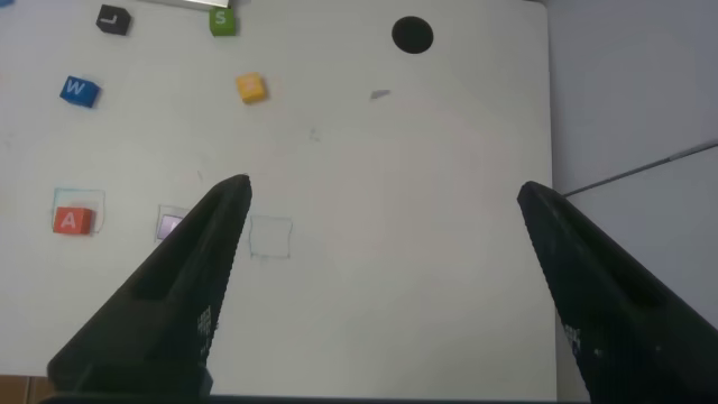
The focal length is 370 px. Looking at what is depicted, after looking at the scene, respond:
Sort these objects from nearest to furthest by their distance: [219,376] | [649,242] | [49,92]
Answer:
[649,242] < [219,376] < [49,92]

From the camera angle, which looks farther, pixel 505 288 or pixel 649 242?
pixel 505 288

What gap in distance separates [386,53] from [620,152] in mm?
311

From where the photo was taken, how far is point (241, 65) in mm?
481

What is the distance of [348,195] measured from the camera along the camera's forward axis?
46.2cm

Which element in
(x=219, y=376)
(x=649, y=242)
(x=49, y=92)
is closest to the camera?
(x=649, y=242)

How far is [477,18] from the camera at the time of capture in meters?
0.525

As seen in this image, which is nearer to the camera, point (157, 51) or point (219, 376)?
point (219, 376)

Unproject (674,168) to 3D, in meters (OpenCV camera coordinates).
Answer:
(0.299, -0.035, 0.339)

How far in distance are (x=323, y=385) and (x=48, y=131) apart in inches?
17.87

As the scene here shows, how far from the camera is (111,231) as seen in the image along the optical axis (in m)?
0.429

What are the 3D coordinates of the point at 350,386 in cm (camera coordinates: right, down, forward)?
(-0.7, 20.9, 42.0)

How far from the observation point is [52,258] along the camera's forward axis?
418mm

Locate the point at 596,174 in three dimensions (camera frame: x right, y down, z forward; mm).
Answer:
(291, -38, 439)

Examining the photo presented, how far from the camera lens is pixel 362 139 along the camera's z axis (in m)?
0.477

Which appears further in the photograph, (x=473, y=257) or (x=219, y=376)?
(x=473, y=257)

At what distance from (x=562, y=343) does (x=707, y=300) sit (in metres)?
0.182

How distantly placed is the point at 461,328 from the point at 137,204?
42.0 centimetres

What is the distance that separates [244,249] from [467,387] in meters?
0.313

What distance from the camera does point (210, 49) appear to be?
0.481 metres

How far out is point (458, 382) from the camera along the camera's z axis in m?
0.430

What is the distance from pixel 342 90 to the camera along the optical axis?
487 mm

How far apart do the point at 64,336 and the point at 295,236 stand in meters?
0.279
